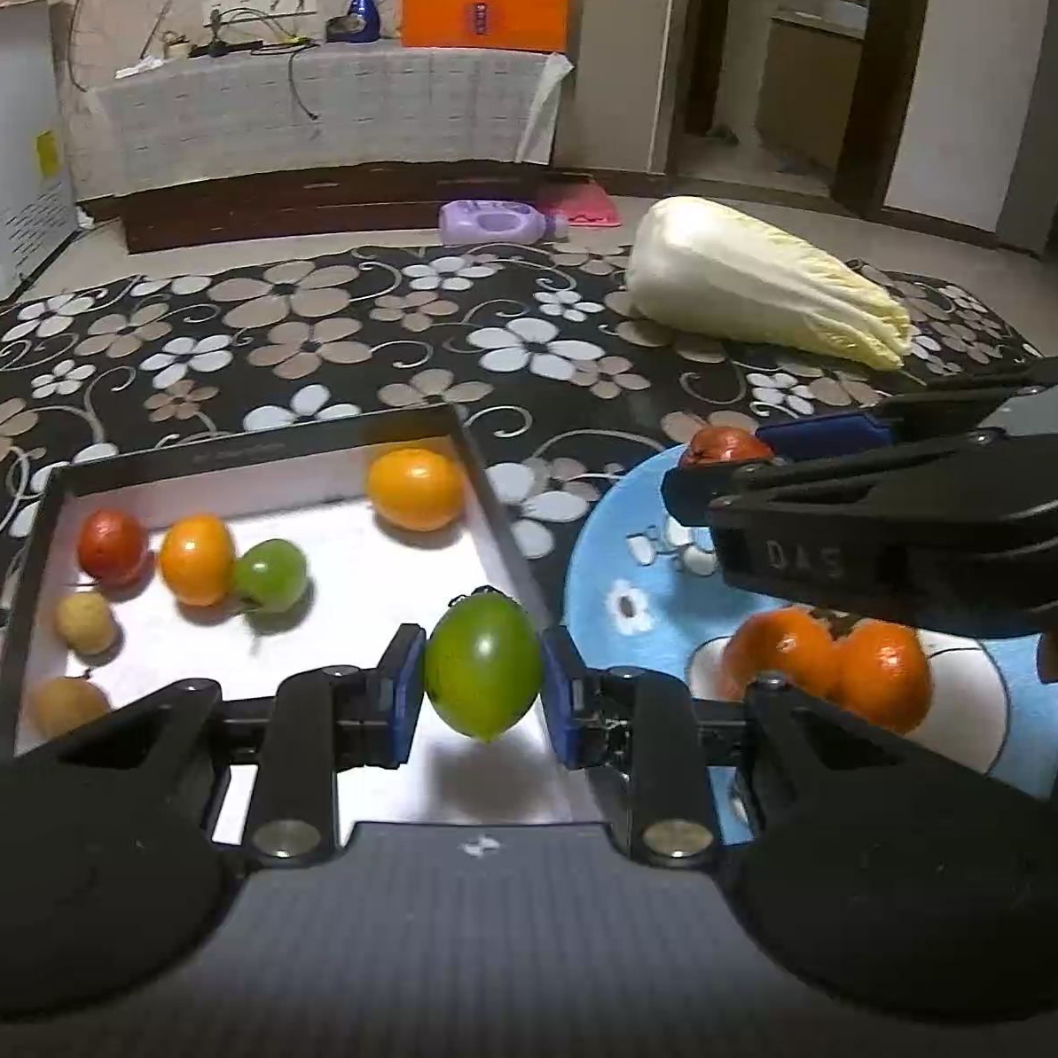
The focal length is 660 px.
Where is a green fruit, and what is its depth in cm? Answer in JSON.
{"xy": [482, 652], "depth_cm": 14.4}
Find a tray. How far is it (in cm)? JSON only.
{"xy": [295, 484], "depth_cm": 27.2}
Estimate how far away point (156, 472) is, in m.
0.249
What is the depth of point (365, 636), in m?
0.233
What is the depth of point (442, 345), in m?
0.388
